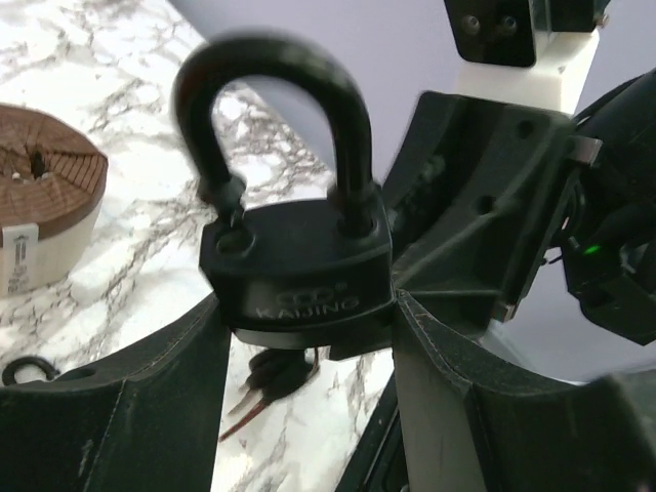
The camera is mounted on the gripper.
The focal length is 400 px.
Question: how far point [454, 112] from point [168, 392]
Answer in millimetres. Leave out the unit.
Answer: 157

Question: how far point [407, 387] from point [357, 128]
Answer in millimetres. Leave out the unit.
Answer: 69

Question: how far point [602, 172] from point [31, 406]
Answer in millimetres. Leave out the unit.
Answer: 246

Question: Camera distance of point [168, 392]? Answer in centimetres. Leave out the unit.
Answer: 8.4

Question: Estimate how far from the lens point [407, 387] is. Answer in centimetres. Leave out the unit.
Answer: 10.9

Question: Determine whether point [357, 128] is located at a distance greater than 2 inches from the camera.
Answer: yep

